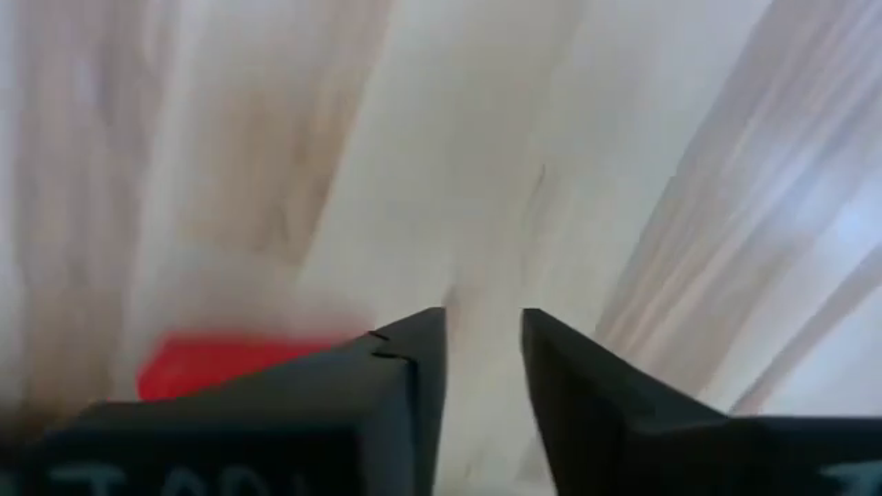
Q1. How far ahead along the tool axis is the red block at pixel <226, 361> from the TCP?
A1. 1.0 inches

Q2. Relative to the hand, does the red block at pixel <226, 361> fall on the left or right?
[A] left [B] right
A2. [A] left

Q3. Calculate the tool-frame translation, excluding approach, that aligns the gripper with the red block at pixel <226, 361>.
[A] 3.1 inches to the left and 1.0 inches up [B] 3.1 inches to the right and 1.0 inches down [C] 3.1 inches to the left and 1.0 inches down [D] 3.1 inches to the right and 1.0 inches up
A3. [C] 3.1 inches to the left and 1.0 inches down

